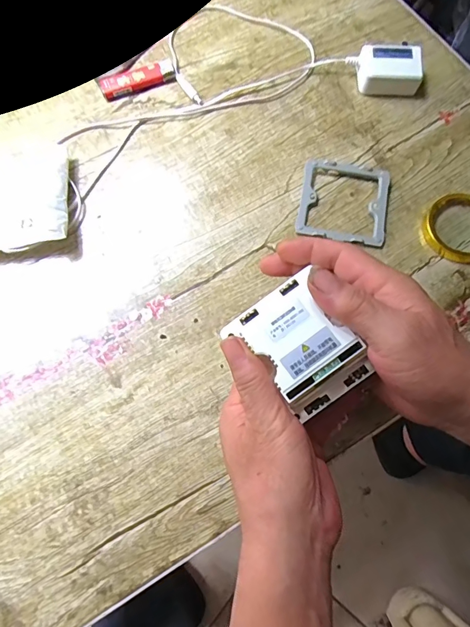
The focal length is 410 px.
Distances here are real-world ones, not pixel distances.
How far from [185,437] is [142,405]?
0.149 feet

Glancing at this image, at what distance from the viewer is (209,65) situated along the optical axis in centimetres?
46.2

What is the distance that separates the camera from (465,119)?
44.0 cm

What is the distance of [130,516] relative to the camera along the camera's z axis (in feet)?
1.040

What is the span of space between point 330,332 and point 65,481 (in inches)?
9.43

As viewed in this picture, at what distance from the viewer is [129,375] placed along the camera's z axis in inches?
13.78

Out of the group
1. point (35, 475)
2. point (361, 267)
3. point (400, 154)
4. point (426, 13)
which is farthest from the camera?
point (426, 13)

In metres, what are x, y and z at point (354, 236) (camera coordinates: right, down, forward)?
(0.112, -0.073, 0.384)

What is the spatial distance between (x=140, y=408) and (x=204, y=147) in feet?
0.887

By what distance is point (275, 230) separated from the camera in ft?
1.292

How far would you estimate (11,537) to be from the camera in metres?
0.313

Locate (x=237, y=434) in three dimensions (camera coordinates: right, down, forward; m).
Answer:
(0.002, 0.077, 0.258)

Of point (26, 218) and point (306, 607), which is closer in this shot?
point (306, 607)

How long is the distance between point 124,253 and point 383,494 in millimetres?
666

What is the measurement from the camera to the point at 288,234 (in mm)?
392

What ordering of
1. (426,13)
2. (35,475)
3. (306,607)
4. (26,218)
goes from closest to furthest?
(306,607) → (35,475) → (26,218) → (426,13)

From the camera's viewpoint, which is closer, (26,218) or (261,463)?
(261,463)

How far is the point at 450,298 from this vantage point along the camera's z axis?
14.71 inches

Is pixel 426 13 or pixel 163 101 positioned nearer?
pixel 163 101

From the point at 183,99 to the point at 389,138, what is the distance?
0.225m

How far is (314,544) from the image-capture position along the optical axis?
0.236 m

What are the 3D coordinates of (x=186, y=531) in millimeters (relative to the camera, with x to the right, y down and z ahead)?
(-37, 167, 313)

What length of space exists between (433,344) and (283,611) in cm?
16.8
